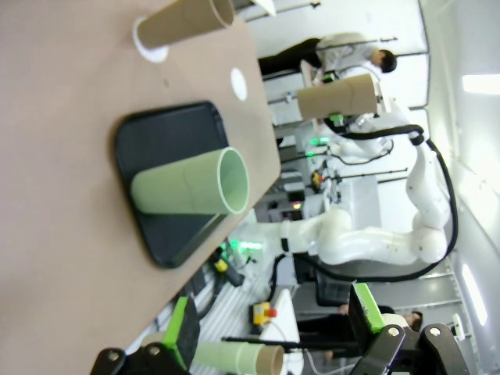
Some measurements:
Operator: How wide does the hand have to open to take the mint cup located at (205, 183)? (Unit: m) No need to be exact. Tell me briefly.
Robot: The physical width of the mint cup located at (205, 183) comes out to 0.07m.
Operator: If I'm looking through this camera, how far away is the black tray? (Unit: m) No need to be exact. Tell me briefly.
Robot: The estimated depth of the black tray from the camera is 0.47m.
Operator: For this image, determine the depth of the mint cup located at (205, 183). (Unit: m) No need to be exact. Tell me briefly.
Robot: Seen from the camera, the mint cup located at (205, 183) lies at a depth of 0.33m.
